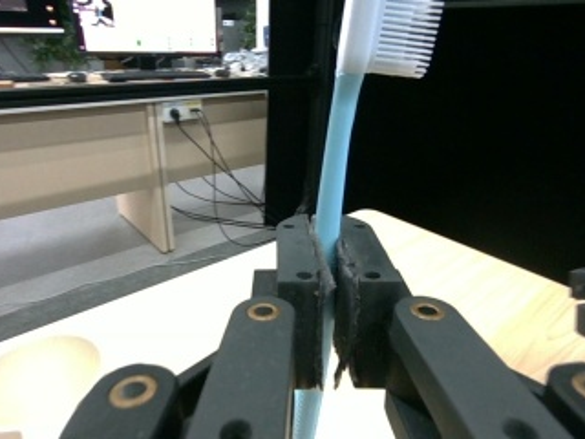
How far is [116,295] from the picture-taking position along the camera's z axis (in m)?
1.553

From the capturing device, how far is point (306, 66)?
55.72 inches

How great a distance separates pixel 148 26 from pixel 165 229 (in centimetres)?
89.0

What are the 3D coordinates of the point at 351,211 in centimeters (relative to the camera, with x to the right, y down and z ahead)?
(23.5, -3.2, 157.7)

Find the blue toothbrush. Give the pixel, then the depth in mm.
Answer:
[339, 138], 90 mm

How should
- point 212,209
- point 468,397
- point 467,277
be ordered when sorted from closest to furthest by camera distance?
point 468,397 → point 467,277 → point 212,209

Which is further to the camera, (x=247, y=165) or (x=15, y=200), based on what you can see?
(x=247, y=165)

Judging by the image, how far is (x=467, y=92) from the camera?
1139 millimetres

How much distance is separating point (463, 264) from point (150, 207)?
1542mm

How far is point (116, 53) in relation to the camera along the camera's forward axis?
1683 mm

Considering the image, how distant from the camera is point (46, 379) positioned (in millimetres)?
263

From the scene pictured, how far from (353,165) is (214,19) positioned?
1016 mm

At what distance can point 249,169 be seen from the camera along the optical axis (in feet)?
6.558

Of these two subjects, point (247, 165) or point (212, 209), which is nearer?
point (247, 165)

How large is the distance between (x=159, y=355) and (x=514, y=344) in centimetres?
36.0

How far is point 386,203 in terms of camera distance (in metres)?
1.446

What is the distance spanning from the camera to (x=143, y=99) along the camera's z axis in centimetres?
103.6

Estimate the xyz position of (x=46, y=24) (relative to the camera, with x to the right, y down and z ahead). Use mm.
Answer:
(-987, -782, 1571)
